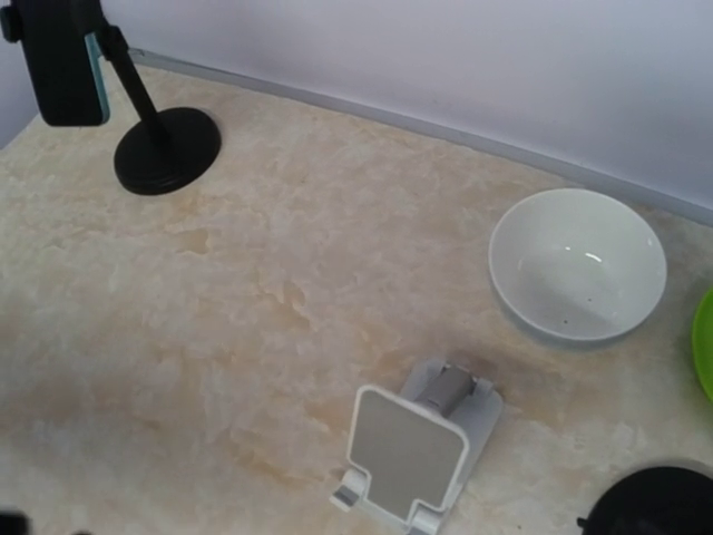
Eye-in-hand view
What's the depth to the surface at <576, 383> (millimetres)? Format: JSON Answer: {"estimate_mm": 373}
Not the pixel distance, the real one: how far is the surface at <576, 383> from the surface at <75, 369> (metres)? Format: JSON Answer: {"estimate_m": 0.386}
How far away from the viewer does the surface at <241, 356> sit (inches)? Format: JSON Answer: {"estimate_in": 16.6}
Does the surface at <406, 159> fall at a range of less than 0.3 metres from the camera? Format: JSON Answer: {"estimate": false}
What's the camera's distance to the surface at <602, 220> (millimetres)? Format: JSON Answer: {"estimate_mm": 382}
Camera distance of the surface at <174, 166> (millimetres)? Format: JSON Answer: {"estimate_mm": 530}
